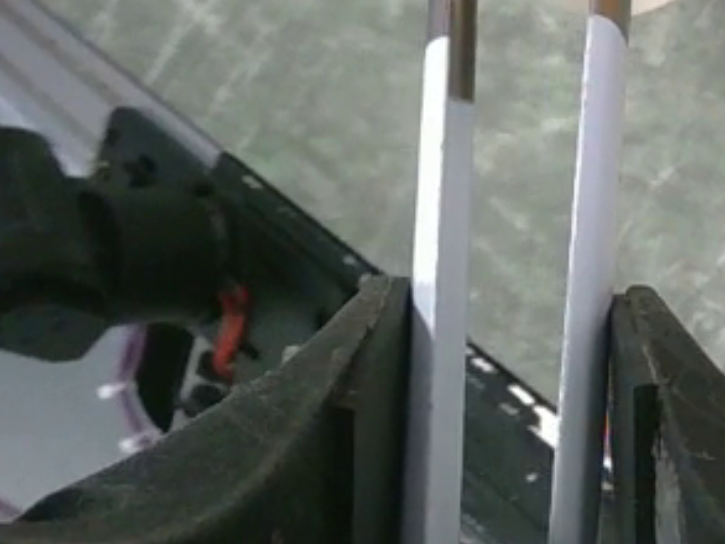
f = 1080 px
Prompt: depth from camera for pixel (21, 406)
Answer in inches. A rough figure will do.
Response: 26in.

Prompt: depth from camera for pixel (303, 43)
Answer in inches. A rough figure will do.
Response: 20in.

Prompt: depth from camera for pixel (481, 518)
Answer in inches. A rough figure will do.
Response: 17in.

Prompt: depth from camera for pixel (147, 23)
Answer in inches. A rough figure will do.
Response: 23in.

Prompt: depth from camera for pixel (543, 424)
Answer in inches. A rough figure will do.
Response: 16in.

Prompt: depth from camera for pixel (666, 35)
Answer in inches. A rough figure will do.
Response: 14in.

